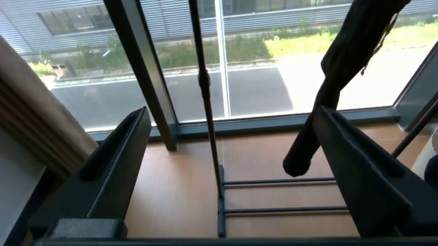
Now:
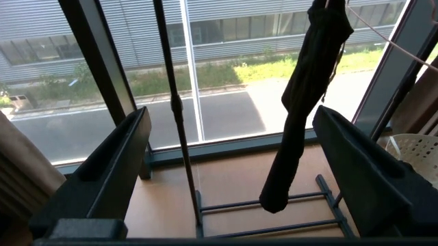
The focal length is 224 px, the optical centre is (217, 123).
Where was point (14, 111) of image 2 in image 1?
[56, 78]
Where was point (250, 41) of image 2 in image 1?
[285, 12]
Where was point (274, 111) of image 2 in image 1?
[303, 89]
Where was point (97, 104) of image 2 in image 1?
[128, 75]
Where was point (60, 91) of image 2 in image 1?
[95, 61]
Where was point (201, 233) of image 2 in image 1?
[222, 205]
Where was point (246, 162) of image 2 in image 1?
[271, 140]
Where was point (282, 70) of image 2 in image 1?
[318, 44]
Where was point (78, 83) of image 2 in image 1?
[111, 53]
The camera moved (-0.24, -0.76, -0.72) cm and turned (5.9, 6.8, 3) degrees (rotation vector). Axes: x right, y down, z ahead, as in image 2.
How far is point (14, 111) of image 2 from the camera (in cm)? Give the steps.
Match in image 1: (56, 78)
Lens distortion: small
Without the rotation = (56, 78) rotated by (-5.9, -6.8, -3) degrees = (13, 108)
Shift in y = 108 − 111 = -3 px, too small to triangulate
Depth ≈ 114.1 cm
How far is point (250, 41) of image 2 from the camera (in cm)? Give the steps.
Match in image 1: (285, 12)
Lens distortion: small
Without the rotation = (285, 12) rotated by (-5.9, -6.8, -3) degrees = (250, 39)
Shift in y = 39 − 41 = -2 px, too small to triangulate
Depth ≈ 107.8 cm
